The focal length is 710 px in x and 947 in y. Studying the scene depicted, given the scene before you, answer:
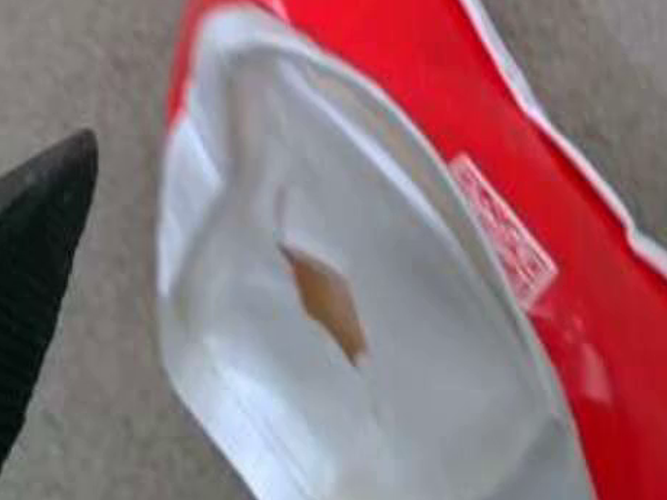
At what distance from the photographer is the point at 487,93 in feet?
0.562

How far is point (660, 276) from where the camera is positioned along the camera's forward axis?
0.542 ft

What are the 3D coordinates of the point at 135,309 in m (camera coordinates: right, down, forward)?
(-0.048, 0.011, 0.177)

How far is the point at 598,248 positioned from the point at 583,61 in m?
0.041

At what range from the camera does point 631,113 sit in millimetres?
180

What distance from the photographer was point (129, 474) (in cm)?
17.1

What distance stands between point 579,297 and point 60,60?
0.137 m

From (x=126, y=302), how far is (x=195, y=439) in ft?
0.099

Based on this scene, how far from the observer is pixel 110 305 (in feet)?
0.581

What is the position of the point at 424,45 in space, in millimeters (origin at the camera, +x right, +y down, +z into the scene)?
(22, -38, 172)

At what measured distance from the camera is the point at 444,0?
0.176m

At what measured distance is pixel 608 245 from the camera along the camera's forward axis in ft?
0.542

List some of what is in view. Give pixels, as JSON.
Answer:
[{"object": "red-and-white snack packet", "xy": [458, 278]}]

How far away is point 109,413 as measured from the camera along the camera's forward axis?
0.568 feet
